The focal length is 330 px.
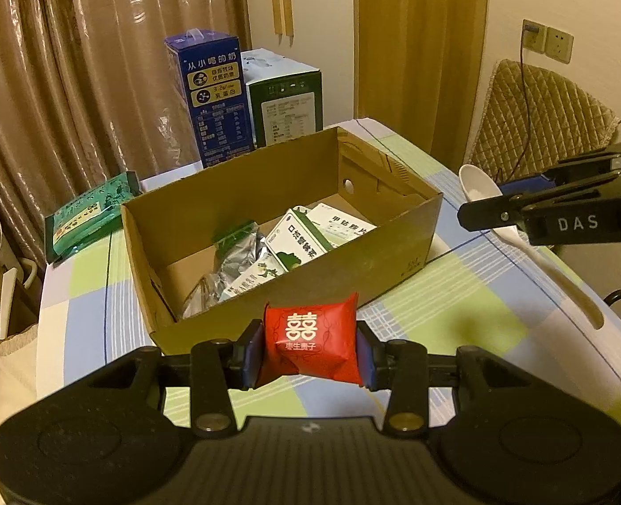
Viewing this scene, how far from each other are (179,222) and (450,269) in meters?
0.381

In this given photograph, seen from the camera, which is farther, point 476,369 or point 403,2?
point 403,2

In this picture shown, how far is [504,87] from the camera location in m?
0.746

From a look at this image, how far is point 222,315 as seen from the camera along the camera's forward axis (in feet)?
0.868

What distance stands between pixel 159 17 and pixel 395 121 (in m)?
1.015

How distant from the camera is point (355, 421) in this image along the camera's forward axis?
61 millimetres

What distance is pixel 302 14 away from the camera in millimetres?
764

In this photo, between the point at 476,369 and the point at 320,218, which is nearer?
the point at 476,369

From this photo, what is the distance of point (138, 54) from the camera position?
3.364 ft

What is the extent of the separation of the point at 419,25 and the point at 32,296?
1754mm

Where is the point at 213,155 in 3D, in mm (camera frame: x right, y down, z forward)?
(-155, -154, 494)

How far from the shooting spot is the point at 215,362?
0.084 meters

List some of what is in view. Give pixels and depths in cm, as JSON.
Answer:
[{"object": "checked table", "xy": [468, 319], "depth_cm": 37.5}]

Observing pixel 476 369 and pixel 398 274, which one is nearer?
pixel 476 369

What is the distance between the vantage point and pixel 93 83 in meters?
0.977

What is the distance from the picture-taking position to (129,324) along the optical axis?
15.32 inches

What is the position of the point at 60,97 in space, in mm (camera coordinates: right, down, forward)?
(-997, -612, 918)

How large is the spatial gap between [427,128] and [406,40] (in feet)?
0.983
